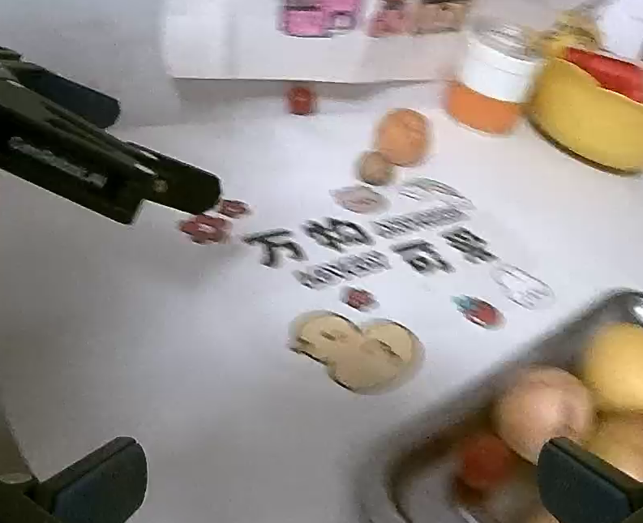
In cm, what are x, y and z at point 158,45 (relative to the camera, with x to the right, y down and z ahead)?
(-12.2, -16.3, 42.5)

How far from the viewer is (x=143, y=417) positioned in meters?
0.259

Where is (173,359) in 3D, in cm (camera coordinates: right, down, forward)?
(-7.3, 4.8, 29.0)

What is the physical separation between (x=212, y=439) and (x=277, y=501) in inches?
1.62

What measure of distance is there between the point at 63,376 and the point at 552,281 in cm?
32.8

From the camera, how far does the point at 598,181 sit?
22.90 inches

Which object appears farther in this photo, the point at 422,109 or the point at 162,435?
the point at 422,109

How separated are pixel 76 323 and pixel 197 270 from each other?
79 millimetres

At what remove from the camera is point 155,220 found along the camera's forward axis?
0.372 metres

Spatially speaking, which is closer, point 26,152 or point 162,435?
point 26,152

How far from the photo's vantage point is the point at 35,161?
0.177m

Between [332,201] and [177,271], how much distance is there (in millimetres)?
138

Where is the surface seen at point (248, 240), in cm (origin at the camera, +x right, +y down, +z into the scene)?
(-4.5, -1.3, 37.7)

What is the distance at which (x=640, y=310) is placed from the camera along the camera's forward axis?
400mm

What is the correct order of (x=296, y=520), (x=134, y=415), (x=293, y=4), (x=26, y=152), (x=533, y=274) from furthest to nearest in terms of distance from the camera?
(x=293, y=4), (x=533, y=274), (x=134, y=415), (x=296, y=520), (x=26, y=152)

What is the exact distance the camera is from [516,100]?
0.569 m

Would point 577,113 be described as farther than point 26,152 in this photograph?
Yes

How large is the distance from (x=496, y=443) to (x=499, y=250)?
7.90 inches

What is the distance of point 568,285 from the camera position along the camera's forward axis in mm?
417

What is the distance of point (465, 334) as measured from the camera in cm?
35.1

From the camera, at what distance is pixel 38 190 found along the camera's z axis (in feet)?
1.208

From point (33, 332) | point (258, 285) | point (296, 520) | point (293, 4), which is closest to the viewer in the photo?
point (296, 520)

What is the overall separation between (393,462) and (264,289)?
0.432 feet
